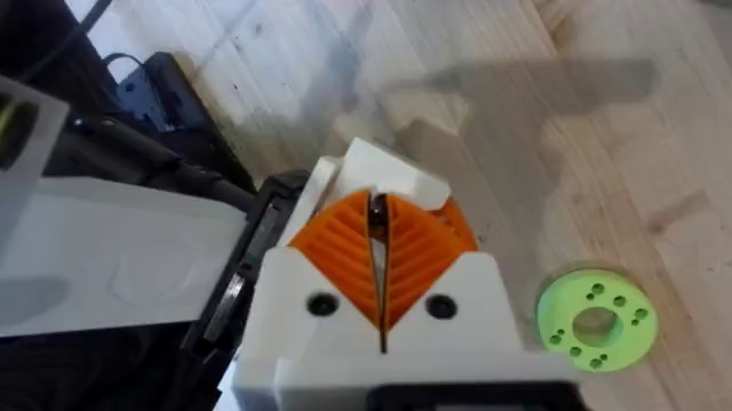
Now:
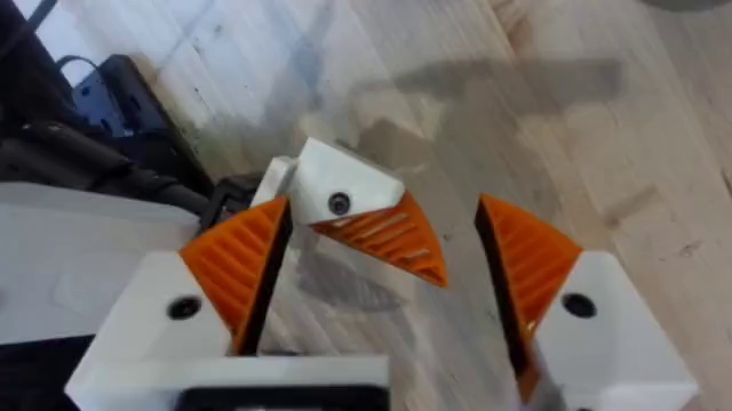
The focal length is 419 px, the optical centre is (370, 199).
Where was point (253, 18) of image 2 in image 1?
[293, 17]
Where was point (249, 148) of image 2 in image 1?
[286, 145]
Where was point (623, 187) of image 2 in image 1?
[669, 192]
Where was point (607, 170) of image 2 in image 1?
[652, 174]
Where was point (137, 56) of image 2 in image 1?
[180, 54]
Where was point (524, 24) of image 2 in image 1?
[567, 23]
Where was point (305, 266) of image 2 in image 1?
hidden
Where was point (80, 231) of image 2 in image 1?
[135, 219]
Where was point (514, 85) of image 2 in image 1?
[555, 85]
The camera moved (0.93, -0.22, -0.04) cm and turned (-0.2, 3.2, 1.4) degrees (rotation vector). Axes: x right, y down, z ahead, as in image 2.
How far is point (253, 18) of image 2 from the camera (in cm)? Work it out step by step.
Same point in image 1: (293, 17)
Lens distortion: small
Corrected for the turn = (293, 17) rotated by (0.2, -3.2, -1.4) degrees = (264, 15)
Disparity in x = 264 - 253 = 11 px
Pixels from centre = 264 - 370 = -106 px
Depth = (focal length * move right - pixels from centre * move ahead) / disparity = (419 * 0.93 - (-106) * (-0.04)) / 11 = (389.67 - 4.24) / 11 = 385.43 / 11 = 35.0 cm
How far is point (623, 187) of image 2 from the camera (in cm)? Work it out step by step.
Same point in image 1: (669, 192)
Lens distortion: small
Corrected for the turn = (669, 192) rotated by (0.2, -3.2, -1.4) degrees = (635, 184)
Disparity in x = 635 - 623 = 12 px
Pixels from centre = 635 - 370 = 265 px
Depth = (focal length * move right - pixels from centre * move ahead) / disparity = (419 * 0.93 - 265 * (-0.04)) / 12 = (389.67 - (-10.6)) / 12 = 400.27 / 12 = 33.4 cm
